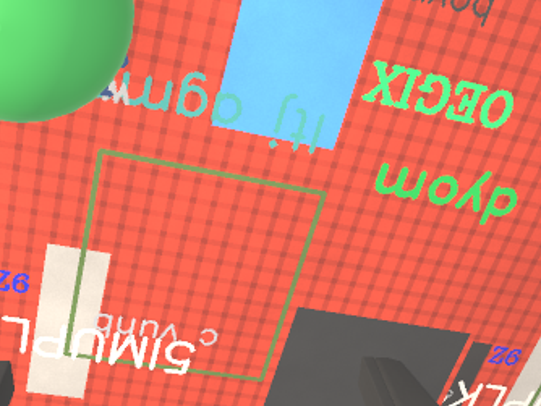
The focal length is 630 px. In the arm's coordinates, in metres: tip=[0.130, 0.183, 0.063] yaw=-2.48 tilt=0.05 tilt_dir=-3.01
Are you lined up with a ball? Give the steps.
Ball: pixel (13, 0)
Where the gripper would land: (170, 125)
Gap right in the image ≈ -0.039 m
Gap up in the image ≈ 0.053 m
Image right, in the arm's axes = (cos(yaw), sin(yaw)) = (cos(-2.48), sin(-2.48)) = (-0.789, -0.614)
Image up, in the arm's axes = (-sin(yaw), cos(yaw)) = (0.614, -0.789)
Move = gap right × image right + gap up × image up = -0.039 × (-0.789, -0.614) + 0.053 × (0.614, -0.789) = (0.063, -0.018) m
Goal = tip + move = (0.130, 0.183) + (0.063, -0.018) = (0.193, 0.165) m
Length of the move = √(0.063² + (-0.018)²) = 0.066 m
Lined up (within 0.02 m)? 0.066 ≥ 0.02, so no
